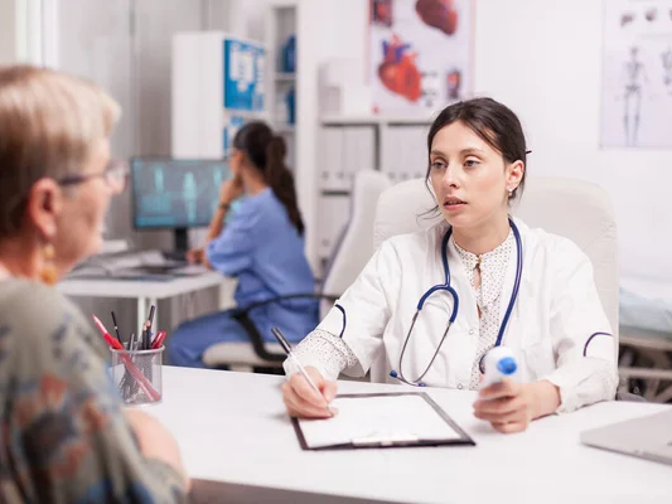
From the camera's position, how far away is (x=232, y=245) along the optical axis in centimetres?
332

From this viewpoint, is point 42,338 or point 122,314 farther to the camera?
point 122,314

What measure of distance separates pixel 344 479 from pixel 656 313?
2.36m

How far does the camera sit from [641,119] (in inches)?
189

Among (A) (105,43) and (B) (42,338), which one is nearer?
(B) (42,338)

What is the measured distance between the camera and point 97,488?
27.8 inches

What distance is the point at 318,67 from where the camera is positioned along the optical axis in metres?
4.66

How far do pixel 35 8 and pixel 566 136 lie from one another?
9.60 feet

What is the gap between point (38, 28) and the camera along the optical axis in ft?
12.5

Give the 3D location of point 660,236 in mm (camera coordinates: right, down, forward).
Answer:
(1807, -88, 4761)

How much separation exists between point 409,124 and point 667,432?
3.44 meters

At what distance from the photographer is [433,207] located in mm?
1904

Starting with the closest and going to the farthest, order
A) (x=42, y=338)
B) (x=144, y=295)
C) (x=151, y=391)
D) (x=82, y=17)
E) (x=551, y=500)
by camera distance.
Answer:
(x=42, y=338), (x=551, y=500), (x=151, y=391), (x=144, y=295), (x=82, y=17)

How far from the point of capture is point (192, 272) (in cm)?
347

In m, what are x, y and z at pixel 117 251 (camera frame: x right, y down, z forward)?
(-1.01, 0.00, 3.95)

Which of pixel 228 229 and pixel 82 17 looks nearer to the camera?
pixel 228 229

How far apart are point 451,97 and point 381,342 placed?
3.69m

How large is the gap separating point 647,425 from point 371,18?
4377mm

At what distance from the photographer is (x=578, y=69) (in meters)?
4.87

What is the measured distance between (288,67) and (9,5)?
201cm

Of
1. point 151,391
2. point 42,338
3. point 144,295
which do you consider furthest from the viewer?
point 144,295

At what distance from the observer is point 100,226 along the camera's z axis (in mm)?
819

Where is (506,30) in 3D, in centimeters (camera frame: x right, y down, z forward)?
(99, -129, 498)
